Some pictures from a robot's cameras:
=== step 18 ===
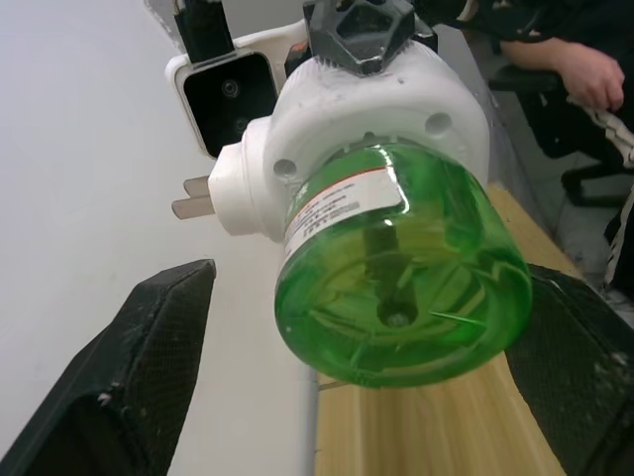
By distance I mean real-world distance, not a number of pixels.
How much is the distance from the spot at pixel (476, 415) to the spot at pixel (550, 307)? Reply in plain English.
Around 11.9 in, point to point.
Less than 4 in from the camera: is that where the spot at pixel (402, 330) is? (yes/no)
yes
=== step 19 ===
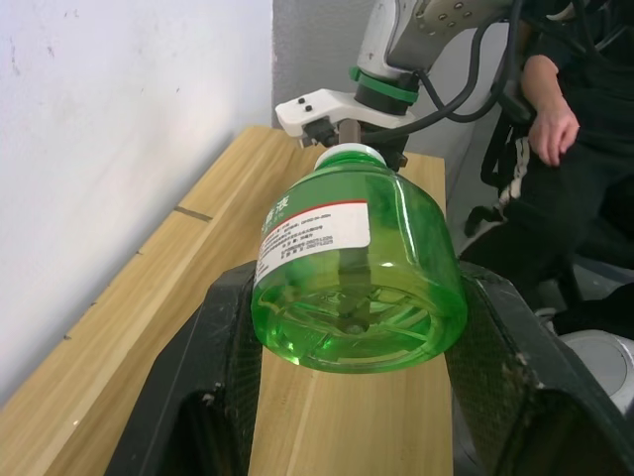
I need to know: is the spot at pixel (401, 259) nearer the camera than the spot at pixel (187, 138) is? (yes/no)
yes
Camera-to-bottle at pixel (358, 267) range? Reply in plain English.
It's roughly 2.5 in from the lens.
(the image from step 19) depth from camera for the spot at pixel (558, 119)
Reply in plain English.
It's 32.8 in away.
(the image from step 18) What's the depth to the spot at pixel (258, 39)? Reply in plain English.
Approximately 6.7 in.
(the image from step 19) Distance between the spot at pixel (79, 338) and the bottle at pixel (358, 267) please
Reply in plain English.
roughly 12.1 in
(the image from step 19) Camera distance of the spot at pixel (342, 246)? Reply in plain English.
The depth is 2.6 in.
